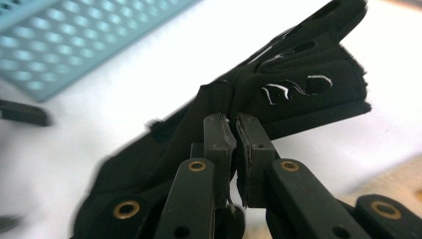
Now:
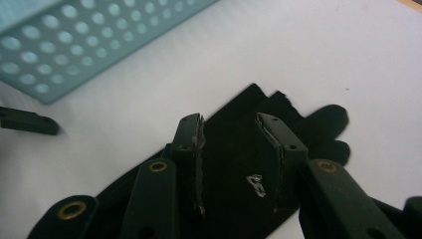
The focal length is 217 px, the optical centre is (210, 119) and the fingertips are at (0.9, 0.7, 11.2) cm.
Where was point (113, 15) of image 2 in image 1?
[109, 11]
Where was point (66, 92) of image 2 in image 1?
[56, 90]
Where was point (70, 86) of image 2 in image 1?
[60, 84]
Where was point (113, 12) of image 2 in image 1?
[109, 8]
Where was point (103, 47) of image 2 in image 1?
[91, 46]
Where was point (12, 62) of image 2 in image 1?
[11, 58]
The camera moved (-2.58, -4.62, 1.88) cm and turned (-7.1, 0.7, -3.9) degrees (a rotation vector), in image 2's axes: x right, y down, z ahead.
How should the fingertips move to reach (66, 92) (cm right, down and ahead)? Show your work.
Same point in image 1: (56, 90)
Lens distortion: small
Without the rotation = (56, 90) rotated by (7.1, -0.7, 3.9) degrees = (51, 51)
Disparity in y = 51 − 92 = -41 px
Pixels from centre = 51 − 119 = -68 px
Depth = (focal length × move down − pixels from centre × move ahead) / disparity = (217 × (-4.62) − (-68) × 1.88) / (-41) = (-1002.54 − (-127.84)) / (-41) = -874.7 / (-41) = 21.3 cm
Right of the camera ≈ -14.3 cm
Down from the camera ≈ -2.7 cm
Offset = (right, down, depth) − fingertips = (-14.3, -2.7, 21.3) − (0.9, 0.7, 11.2) = (-15.2, -3.4, 10.1) cm
Is that point where the fingertips would close? no
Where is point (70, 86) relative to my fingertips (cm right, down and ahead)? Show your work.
Same point in image 1: (60, 84)
Lens distortion: small
Without the rotation = (60, 84) rotated by (7.1, -0.7, 3.9) degrees = (55, 44)
Disparity in y = 44 − 86 = -42 px
Pixels from centre = 44 − 119 = -75 px
Depth = (focal length × move down − pixels from centre × move ahead) / disparity = (217 × (-4.62) − (-75) × 1.88) / (-42) = (-1002.54 − (-141)) / (-42) = -861.54 / (-42) = 20.5 cm
Right of the camera ≈ -13.4 cm
Down from the camera ≈ -3.2 cm
Offset = (right, down, depth) − fingertips = (-13.4, -3.2, 20.5) − (0.9, 0.7, 11.2) = (-14.3, -3.9, 9.3) cm
Is that point where the fingertips would close? no
